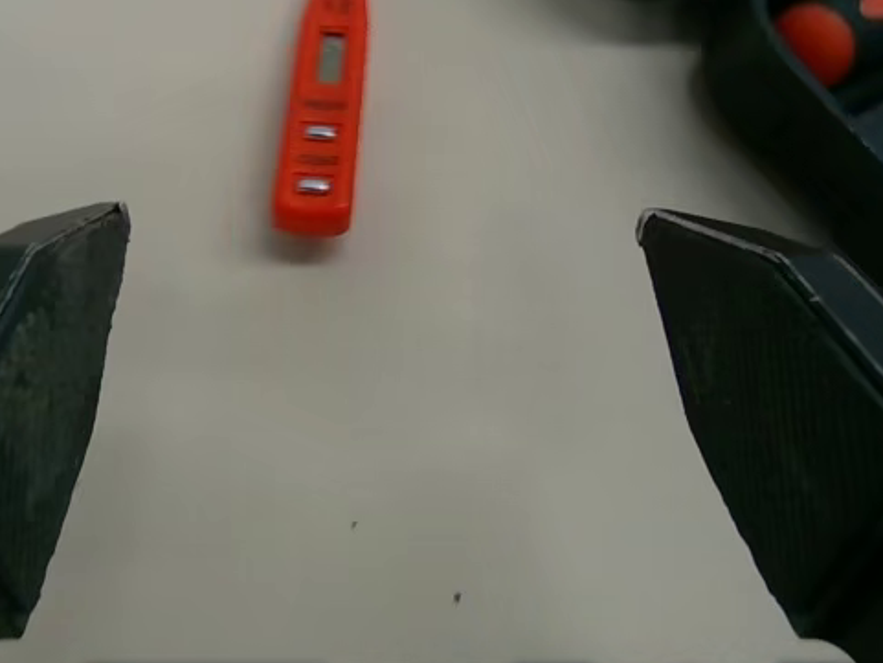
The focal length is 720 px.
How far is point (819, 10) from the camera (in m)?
0.186
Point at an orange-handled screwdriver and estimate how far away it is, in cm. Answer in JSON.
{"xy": [318, 151], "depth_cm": 16.8}
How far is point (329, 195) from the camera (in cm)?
16.1
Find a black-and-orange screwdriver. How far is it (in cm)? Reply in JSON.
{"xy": [876, 10], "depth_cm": 18.5}
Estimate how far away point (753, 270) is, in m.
0.072
